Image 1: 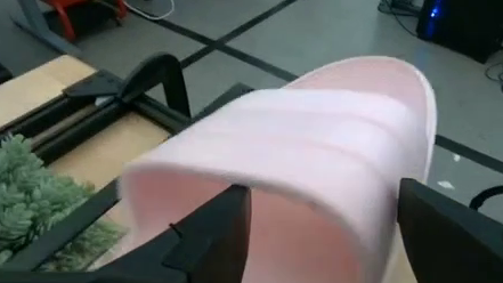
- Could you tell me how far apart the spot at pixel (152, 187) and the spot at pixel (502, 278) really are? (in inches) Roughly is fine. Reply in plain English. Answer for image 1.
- Around 4 inches.
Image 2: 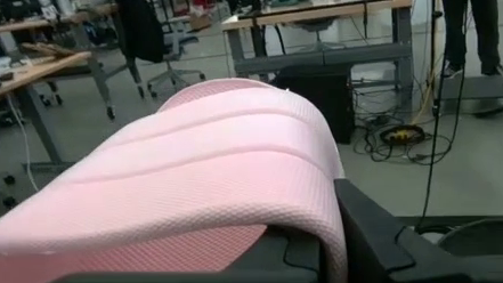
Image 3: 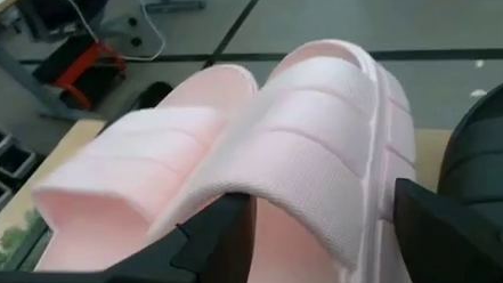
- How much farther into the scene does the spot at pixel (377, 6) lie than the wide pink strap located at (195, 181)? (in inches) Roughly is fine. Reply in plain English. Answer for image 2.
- Just about 81 inches.
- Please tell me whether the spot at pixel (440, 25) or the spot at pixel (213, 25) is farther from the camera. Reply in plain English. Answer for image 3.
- That would be the spot at pixel (213, 25).
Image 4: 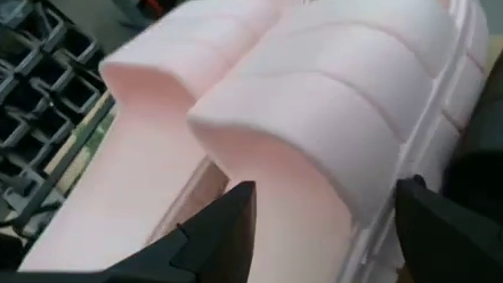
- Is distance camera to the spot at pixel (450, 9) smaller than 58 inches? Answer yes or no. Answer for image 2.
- no
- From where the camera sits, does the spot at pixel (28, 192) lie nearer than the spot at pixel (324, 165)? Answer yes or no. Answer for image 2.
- no
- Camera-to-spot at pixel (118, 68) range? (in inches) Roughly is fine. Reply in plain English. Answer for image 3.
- Roughly 99 inches.
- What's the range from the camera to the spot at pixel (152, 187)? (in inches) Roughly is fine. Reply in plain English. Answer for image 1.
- That's 5 inches.
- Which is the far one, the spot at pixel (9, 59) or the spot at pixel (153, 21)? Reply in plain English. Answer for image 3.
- It would be the spot at pixel (153, 21).
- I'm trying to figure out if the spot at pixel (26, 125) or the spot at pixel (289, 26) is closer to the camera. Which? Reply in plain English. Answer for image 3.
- The spot at pixel (289, 26) is in front.
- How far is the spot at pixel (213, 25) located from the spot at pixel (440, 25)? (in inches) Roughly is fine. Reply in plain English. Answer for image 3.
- Roughly 58 inches in a straight line.
